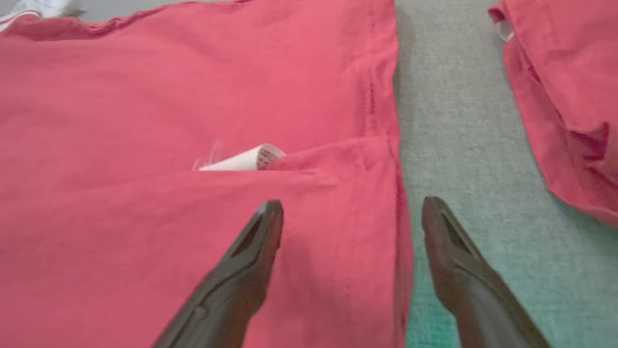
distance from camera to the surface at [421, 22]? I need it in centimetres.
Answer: 20.0
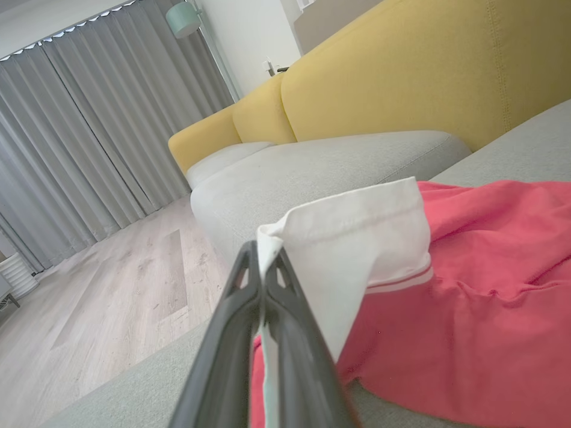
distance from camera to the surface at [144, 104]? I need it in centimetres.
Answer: 317.9
